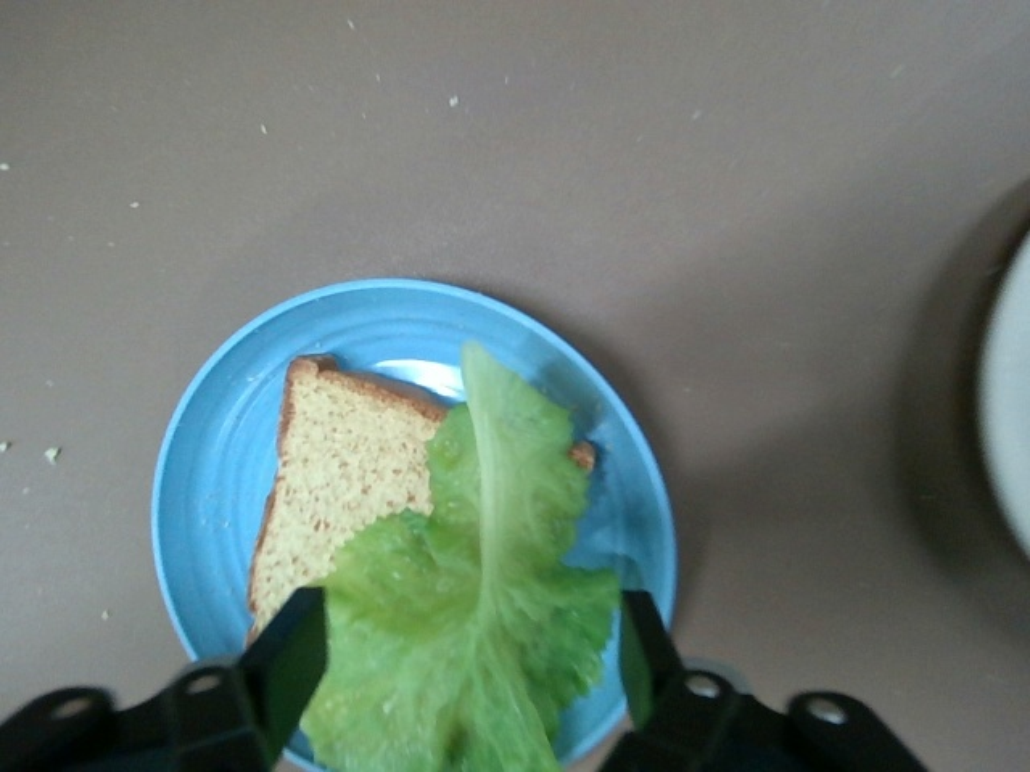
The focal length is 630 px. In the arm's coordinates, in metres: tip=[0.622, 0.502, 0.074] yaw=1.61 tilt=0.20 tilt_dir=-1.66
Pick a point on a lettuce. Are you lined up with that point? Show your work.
Lettuce: at (467, 636)
Spot straight below the gripper: (507, 563)
Offset right in the image ≈ -0.015 m
Offset up in the image ≈ -0.026 m
Image right, in the arm's axes = (cos(yaw), sin(yaw)) = (cos(1.61), sin(1.61)) = (-0.039, 0.999)
Image up, in the arm's axes = (-sin(yaw), cos(yaw)) = (-0.999, -0.039)
Move = offset right × image right + offset up × image up = -0.015 × (-0.039, 0.999) + (-0.026) × (-0.999, -0.039) = (0.027, -0.014) m
Target = tip + move = (0.622, 0.502) + (0.027, -0.014) = (0.649, 0.488) m
Length of the move = √(0.027² + (-0.014)²) = 0.030 m
Lined up (within 0.02 m)? 0.030 ≥ 0.02, so no
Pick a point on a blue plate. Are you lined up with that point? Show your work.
Blue plate: at (403, 328)
Spot straight below the gripper: (507, 563)
Offset right in the image ≈ -0.042 m
Offset up in the image ≈ 0.077 m
Image right, in the arm's axes = (cos(yaw), sin(yaw)) = (cos(1.61), sin(1.61)) = (-0.039, 0.999)
Image up, in the arm's axes = (-sin(yaw), cos(yaw)) = (-0.999, -0.039)
Move = offset right × image right + offset up × image up = -0.042 × (-0.039, 0.999) + 0.077 × (-0.999, -0.039) = (-0.075, -0.045) m
Target = tip + move = (0.622, 0.502) + (-0.075, -0.045) = (0.547, 0.457) m
Length of the move = √((-0.075)² + (-0.045)²) = 0.087 m
Lined up (within 0.02 m)? 0.087 ≥ 0.02, so no
